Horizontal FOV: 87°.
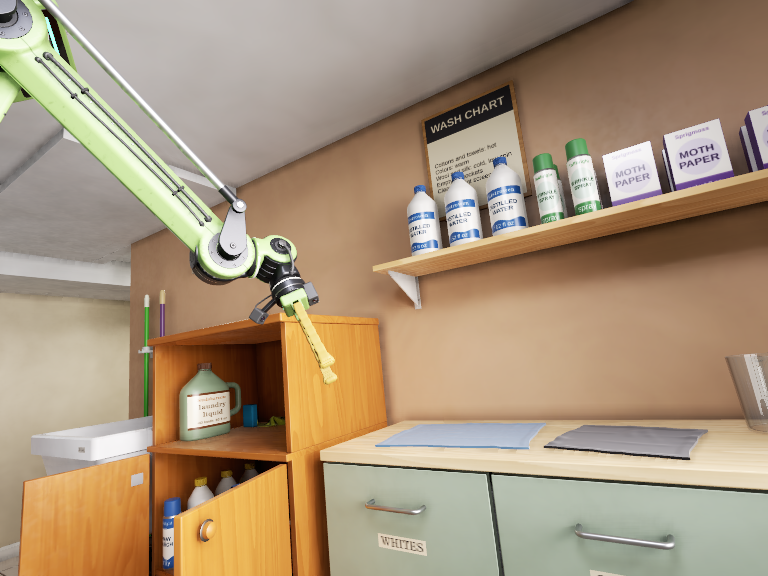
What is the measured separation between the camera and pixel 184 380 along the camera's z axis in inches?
57.81

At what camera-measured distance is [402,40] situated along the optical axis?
1167mm

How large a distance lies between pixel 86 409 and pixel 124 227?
69.71 inches

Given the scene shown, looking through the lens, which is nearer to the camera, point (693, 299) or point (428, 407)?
point (693, 299)

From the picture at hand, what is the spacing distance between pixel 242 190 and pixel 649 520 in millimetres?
1919

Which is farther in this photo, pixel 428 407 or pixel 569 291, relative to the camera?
pixel 428 407

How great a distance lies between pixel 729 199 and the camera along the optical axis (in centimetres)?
88.0

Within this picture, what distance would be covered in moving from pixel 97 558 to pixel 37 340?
2487 mm

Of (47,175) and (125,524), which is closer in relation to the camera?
(125,524)

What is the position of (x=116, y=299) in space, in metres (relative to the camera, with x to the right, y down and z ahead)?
(-2.260, 0.097, 3.415)

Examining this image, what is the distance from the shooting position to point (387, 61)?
1.243 m

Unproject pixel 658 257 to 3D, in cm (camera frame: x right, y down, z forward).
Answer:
(69.2, -7.7, 101.9)

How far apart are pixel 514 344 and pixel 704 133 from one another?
66.8cm

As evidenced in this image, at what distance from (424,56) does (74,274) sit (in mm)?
2724

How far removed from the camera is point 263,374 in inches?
67.73

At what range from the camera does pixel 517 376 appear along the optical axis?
117.8 cm

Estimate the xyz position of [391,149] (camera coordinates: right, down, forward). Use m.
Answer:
(0.028, -0.514, 1.502)

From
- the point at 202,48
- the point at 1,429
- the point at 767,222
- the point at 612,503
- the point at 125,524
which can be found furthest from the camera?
the point at 1,429

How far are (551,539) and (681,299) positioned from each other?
0.657 m

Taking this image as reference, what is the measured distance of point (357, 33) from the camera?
112.6cm

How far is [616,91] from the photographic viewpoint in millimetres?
1108

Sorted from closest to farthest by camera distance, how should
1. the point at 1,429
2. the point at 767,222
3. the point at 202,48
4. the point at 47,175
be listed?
the point at 767,222, the point at 202,48, the point at 47,175, the point at 1,429

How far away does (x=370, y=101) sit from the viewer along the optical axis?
142.7 centimetres
